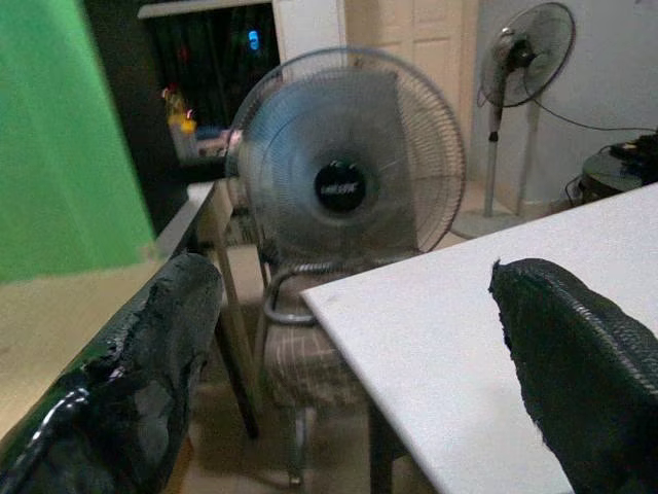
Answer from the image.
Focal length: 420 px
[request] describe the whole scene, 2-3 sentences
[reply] A white tabletop fills the right foreground, with a large round-caged fan and a metal-framed chair just beyond it. Another fan on a stand is by the wall at the back right, near a pale door. On the left there's a bright green surface and a beige one, and the gripper's black fingers show at both sides.
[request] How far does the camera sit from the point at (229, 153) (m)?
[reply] 0.758
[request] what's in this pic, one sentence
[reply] An indoor room seen between two black gripper fingers, with a white tabletop, a chair and two caged electric fans.
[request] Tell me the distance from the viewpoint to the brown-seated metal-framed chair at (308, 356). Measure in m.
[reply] 0.756
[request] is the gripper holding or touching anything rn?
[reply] No, the fingers are open with nothing between them.
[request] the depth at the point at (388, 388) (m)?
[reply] 0.294
